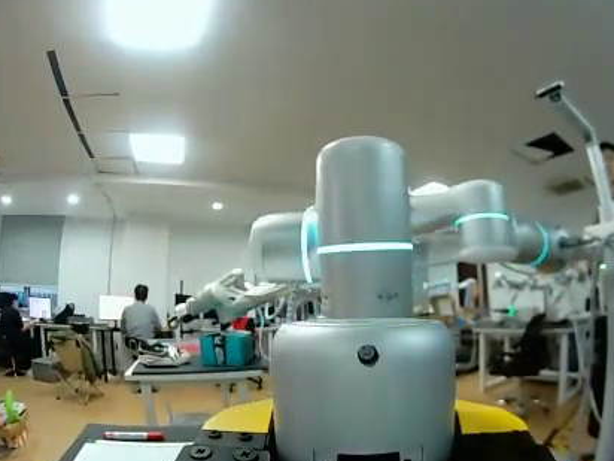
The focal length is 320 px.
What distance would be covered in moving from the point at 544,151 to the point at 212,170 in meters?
3.824

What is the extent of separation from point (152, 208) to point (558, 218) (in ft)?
20.111

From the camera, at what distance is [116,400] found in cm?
271.0

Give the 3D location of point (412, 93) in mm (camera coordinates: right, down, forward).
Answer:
(771, -1106, 2230)

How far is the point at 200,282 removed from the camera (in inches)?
189.18

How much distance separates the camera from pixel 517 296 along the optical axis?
10.014 ft

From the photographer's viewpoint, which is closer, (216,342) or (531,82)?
(216,342)

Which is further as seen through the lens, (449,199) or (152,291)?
(152,291)

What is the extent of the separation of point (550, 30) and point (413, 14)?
0.891 metres

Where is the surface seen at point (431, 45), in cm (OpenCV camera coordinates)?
(73.4, -124.7, 170.3)

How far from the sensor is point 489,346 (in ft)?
10.499

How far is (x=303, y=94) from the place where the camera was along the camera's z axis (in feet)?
7.794

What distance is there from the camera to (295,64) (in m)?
2.034

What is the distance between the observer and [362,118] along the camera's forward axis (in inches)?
104.32

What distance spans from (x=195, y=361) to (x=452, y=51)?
2.460 metres

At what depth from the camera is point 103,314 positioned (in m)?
3.767

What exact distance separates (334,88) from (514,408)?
3088 mm

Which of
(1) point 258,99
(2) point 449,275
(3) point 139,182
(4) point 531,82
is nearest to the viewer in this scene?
(4) point 531,82

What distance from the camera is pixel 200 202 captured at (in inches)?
172.23

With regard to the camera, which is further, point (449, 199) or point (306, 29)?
point (306, 29)

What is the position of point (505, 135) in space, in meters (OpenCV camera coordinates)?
(1.880, -1.007, 2.554)

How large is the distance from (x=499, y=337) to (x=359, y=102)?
3.327 metres

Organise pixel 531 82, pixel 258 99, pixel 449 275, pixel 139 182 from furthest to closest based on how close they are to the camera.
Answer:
pixel 449 275, pixel 139 182, pixel 258 99, pixel 531 82
